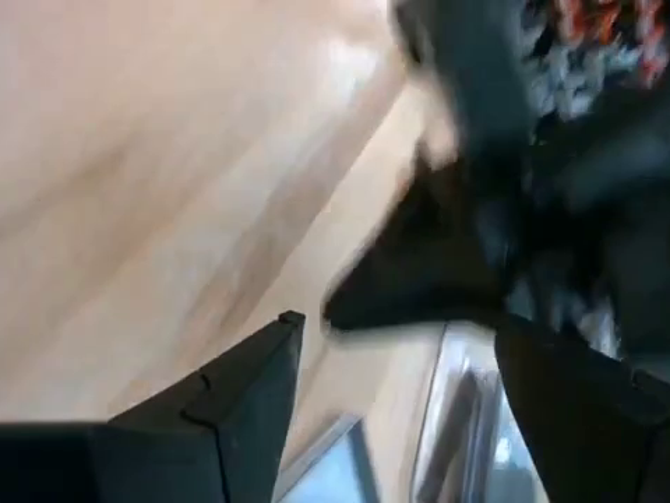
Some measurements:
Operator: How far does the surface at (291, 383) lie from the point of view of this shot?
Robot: Close to 9.5 centimeters.
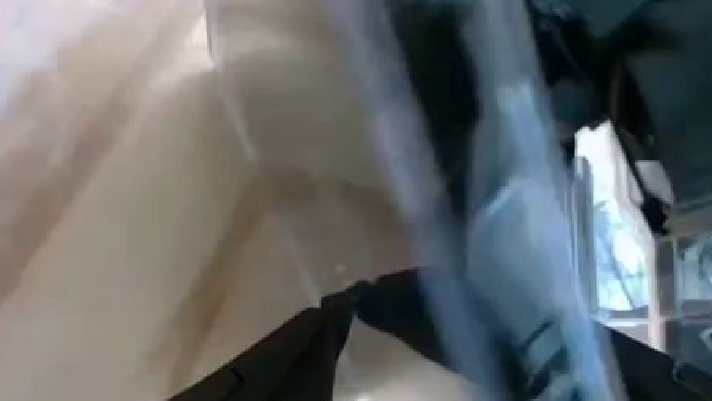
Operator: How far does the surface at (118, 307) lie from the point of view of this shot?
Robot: Close to 12.4 centimeters.
